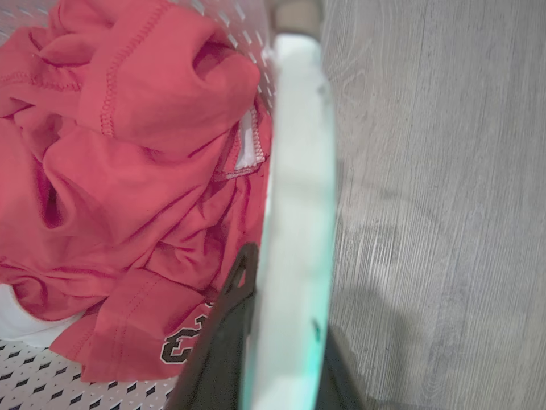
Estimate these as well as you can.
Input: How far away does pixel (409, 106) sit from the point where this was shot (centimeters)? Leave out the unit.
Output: 35.2
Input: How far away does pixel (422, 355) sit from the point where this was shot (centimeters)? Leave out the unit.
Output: 35.0
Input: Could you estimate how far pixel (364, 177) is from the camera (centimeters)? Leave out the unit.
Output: 35.7
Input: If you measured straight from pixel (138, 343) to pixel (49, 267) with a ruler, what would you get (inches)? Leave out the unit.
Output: 2.6
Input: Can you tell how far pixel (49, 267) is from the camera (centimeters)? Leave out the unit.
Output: 15.3
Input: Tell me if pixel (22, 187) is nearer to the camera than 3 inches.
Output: no
